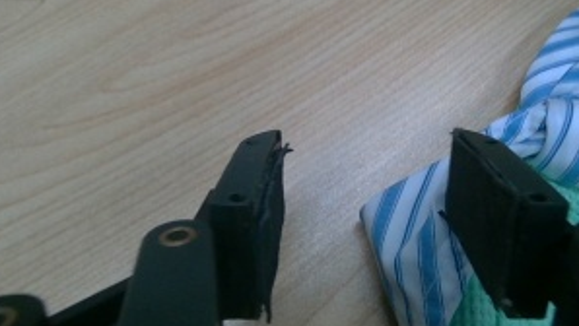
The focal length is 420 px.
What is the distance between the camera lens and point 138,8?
161 mm

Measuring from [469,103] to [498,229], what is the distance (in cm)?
8.1

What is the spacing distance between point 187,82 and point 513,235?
0.117 meters

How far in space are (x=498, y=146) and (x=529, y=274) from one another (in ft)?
0.088

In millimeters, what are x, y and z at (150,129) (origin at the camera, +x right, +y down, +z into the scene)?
(-46, -12, 144)

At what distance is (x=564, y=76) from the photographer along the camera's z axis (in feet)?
0.424

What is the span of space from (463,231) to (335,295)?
50 mm

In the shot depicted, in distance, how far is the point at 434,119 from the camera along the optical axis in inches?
5.55

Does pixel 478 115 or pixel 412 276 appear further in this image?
pixel 478 115

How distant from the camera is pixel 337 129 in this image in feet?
0.464

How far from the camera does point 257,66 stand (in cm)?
15.1

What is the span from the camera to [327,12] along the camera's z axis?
0.516ft

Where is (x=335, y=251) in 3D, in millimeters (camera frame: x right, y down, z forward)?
(14, 27, 128)

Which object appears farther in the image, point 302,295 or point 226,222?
point 302,295

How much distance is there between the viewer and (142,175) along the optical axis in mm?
139

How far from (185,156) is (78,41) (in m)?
0.062

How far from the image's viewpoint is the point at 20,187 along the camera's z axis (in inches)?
5.50

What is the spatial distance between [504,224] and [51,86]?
0.149 metres

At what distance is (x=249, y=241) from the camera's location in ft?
0.244

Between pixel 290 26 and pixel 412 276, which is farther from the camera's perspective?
pixel 290 26

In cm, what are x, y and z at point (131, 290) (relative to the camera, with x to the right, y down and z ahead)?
(-2.1, 1.7, 6.0)

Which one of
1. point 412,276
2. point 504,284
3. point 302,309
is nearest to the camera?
point 504,284

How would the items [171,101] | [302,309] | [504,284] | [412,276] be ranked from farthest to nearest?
1. [171,101]
2. [302,309]
3. [412,276]
4. [504,284]
